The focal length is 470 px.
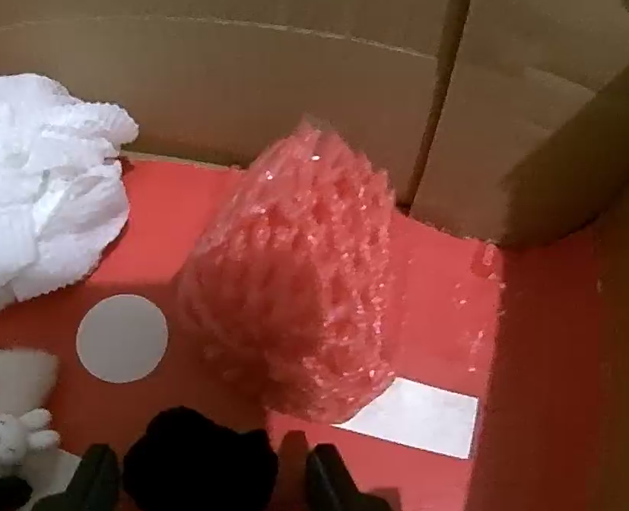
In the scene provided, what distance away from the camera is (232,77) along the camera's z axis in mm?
140

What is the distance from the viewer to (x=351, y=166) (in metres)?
0.12

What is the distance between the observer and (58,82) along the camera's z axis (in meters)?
0.15

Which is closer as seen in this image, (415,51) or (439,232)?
(415,51)

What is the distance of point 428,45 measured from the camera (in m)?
0.12

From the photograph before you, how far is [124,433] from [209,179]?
10.0 cm

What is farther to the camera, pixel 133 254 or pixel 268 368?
pixel 133 254

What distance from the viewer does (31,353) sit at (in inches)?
4.97

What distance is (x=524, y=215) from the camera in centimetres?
15.5

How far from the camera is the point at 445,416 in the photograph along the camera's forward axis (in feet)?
0.46

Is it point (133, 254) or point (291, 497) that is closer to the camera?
point (291, 497)

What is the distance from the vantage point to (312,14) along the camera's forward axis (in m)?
0.12

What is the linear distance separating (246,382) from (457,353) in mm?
74

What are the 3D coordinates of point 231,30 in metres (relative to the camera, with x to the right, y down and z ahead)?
(-0.021, -0.067, 0.125)

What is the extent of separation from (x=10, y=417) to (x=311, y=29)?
141mm

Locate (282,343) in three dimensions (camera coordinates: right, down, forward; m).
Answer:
(-0.007, 0.021, 0.109)

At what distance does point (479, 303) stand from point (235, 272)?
93 mm

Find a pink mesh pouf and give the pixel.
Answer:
(293,296)

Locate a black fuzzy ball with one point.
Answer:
[201, 471]
